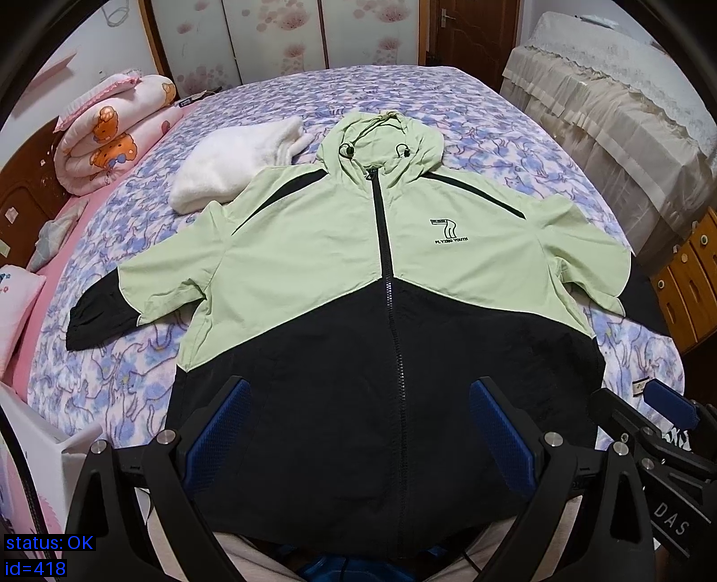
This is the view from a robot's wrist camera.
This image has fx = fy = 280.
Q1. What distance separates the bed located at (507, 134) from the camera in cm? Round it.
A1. From where the picture was taken, the bed located at (507, 134) is about 56 centimetres away.

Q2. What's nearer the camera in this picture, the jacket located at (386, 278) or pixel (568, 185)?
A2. The nearer to the camera, of the jacket located at (386, 278) and pixel (568, 185), is the jacket located at (386, 278).

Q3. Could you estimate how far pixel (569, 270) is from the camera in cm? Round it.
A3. Pixel (569, 270) appears at a camera distance of 32 centimetres.

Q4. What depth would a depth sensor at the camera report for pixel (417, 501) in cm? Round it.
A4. In this image, the depth of pixel (417, 501) is roughly 22 centimetres.

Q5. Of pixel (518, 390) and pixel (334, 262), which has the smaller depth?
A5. Between pixel (518, 390) and pixel (334, 262), the one that comes first in depth is pixel (518, 390).

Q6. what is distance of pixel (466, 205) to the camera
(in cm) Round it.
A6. In camera coordinates, pixel (466, 205) has a depth of 41 centimetres.

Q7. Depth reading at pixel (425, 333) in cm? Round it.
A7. Relative to the camera, pixel (425, 333) sits at a depth of 31 centimetres.

